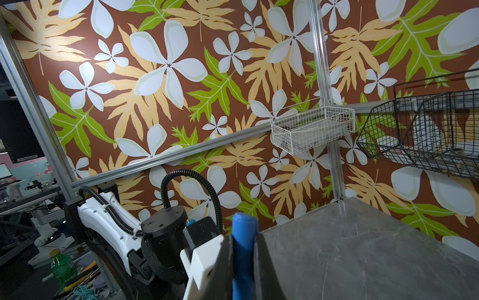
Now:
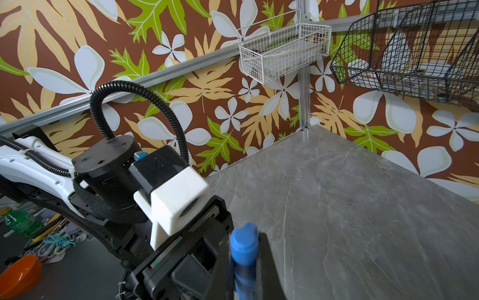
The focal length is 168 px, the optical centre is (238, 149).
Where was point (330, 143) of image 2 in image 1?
[372, 220]
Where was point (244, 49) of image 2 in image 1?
[275, 126]
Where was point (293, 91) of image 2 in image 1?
[324, 161]
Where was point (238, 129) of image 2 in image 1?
[268, 195]
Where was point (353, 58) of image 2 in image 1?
[382, 134]
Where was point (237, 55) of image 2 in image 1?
[269, 130]
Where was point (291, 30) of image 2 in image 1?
[317, 111]
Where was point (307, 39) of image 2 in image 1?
[333, 118]
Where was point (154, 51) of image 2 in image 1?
[203, 127]
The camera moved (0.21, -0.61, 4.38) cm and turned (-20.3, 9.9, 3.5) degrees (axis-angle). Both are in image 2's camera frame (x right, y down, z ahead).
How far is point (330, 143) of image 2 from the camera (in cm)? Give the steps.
In image 1: (372, 220)
Lens distortion: small, but non-square pixels can throw off triangulation
Depth ~ 69.4 cm
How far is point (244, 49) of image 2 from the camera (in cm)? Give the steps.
In image 1: (275, 126)
Lens distortion: small, but non-square pixels can throw off triangulation
Depth ~ 55.6 cm
